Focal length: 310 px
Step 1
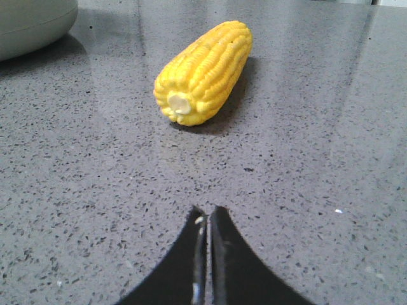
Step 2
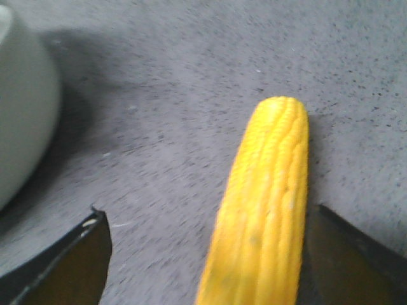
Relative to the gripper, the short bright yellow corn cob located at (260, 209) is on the right.
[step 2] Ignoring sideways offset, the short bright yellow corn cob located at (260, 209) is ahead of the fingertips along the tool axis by 2.0 inches.
